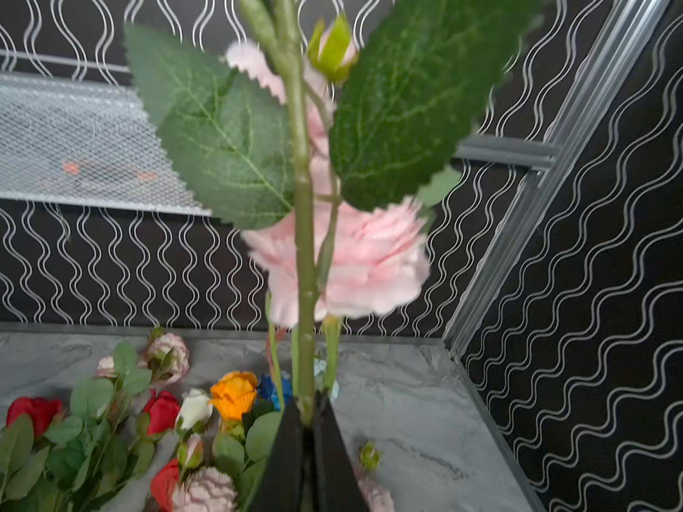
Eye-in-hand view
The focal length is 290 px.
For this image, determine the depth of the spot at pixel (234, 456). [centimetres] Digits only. 34
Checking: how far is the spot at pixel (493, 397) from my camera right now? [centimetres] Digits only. 61
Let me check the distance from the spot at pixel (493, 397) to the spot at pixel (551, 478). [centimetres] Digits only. 14
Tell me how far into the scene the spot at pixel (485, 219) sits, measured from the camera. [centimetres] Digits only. 56
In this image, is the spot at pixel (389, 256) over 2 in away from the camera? Yep.
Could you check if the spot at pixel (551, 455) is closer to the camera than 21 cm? Nope.
